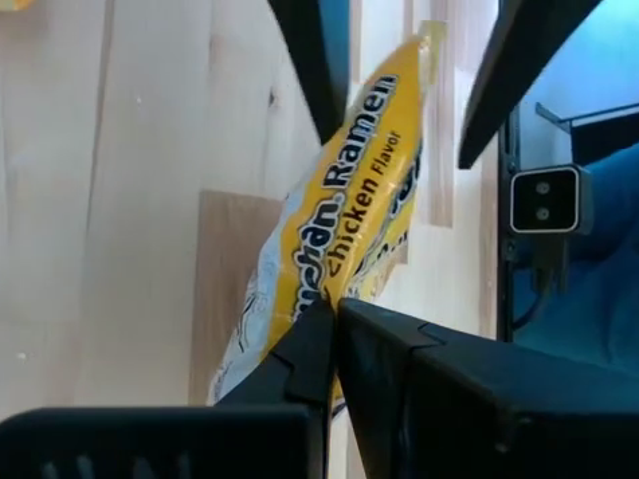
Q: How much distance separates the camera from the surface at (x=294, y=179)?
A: About 21.5 cm.
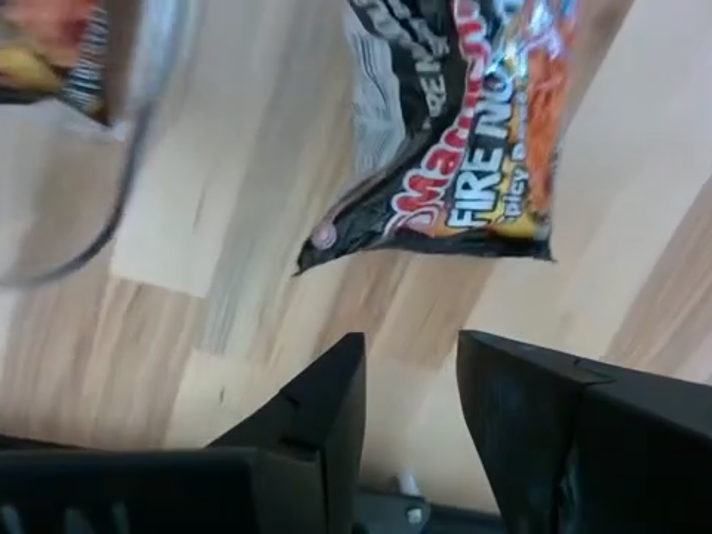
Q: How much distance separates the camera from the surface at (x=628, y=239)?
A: About 24.2 cm.
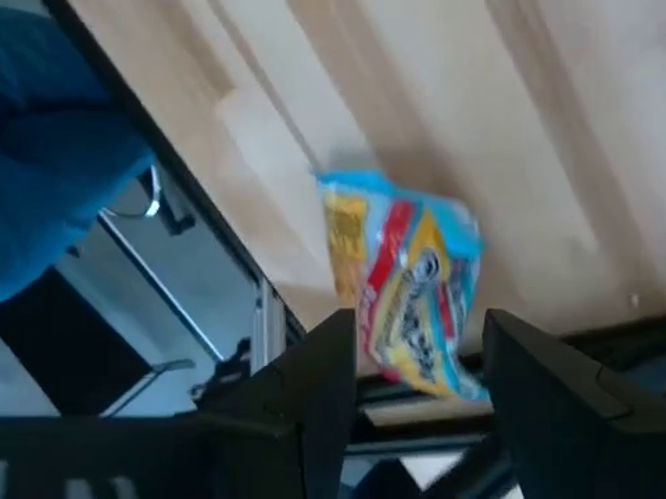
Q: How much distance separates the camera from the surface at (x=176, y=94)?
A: About 31.1 cm.
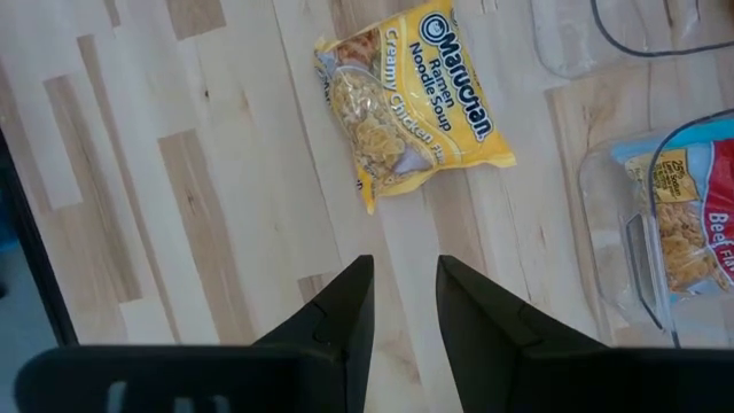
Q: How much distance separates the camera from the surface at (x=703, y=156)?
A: About 25.0 cm.
